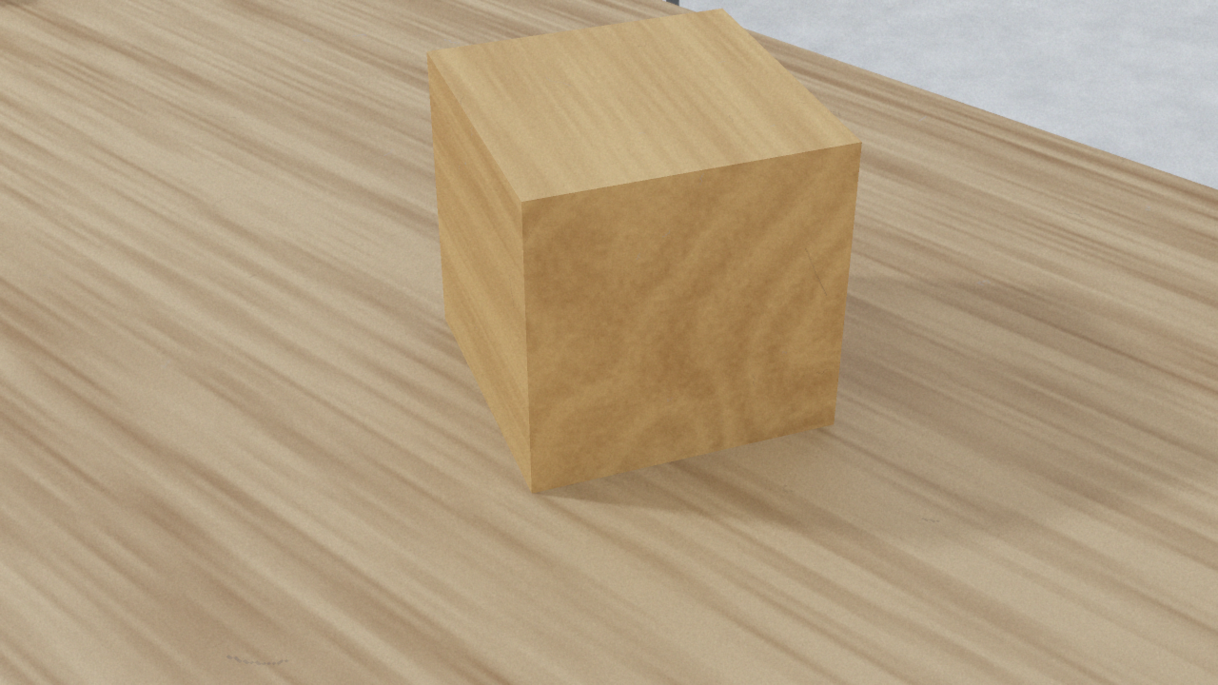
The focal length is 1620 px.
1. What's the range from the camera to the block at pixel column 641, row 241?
26.6cm
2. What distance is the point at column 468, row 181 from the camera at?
28.8cm
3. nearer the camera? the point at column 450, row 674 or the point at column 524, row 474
the point at column 450, row 674
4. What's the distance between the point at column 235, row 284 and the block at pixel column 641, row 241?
11.6cm
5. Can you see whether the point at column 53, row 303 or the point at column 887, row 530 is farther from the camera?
the point at column 53, row 303
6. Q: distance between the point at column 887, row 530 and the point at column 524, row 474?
6.5cm
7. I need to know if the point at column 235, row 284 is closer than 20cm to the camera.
no
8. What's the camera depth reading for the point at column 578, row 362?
27.6cm
